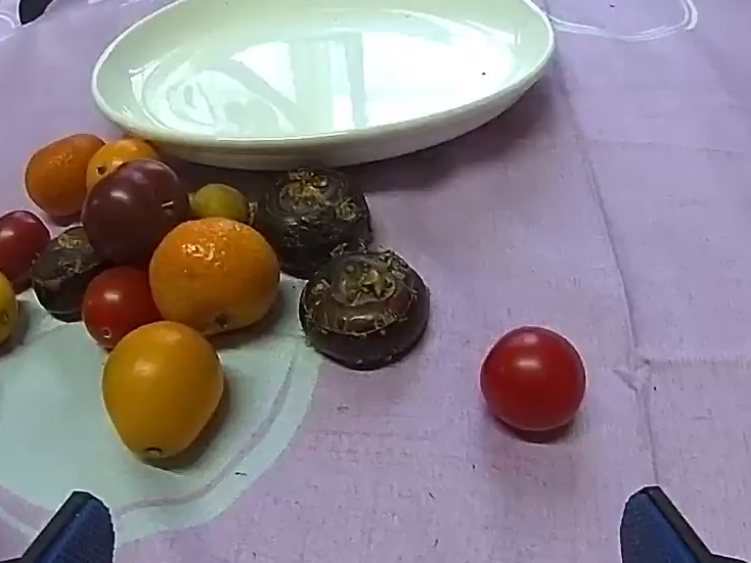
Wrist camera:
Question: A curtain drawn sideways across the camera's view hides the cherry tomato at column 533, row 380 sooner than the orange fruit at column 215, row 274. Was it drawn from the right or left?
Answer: right

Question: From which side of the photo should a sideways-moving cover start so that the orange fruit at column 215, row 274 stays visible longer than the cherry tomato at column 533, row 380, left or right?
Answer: right

